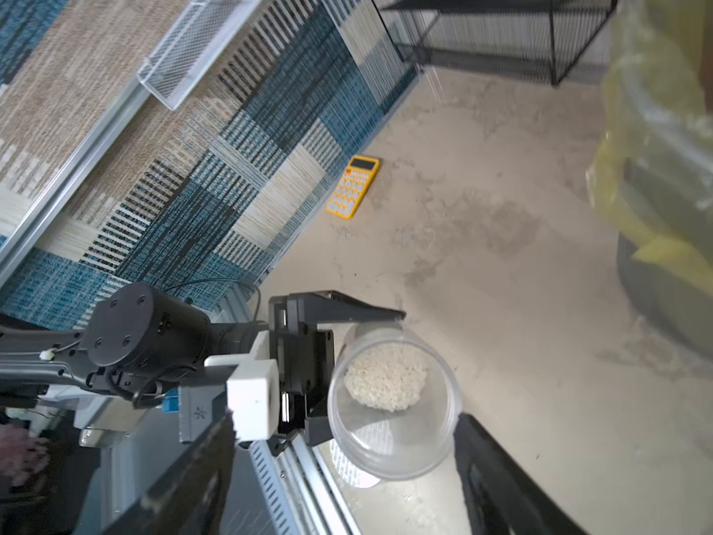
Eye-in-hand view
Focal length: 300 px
The distance between the lens and the spot at (300, 179) is 75.4 cm.
From the viewpoint of this photo, the spot at (671, 352) is 32.9 cm away.
The z-distance from the camera to the spot at (548, 383) is 37.3 cm.
The real-world distance between the spot at (300, 179) and the spot at (122, 458) is approximately 81.0 cm.
As the crow flies, the spot at (383, 441) to the spot at (548, 383) is 31.5 cm.
The front-to-back separation from the spot at (383, 441) back to the spot at (122, 458) is 60.4 cm.
The depth of the spot at (569, 464) is 33.7 cm.
The distance from the camera to the spot at (525, 173) comes out to 48.9 cm.
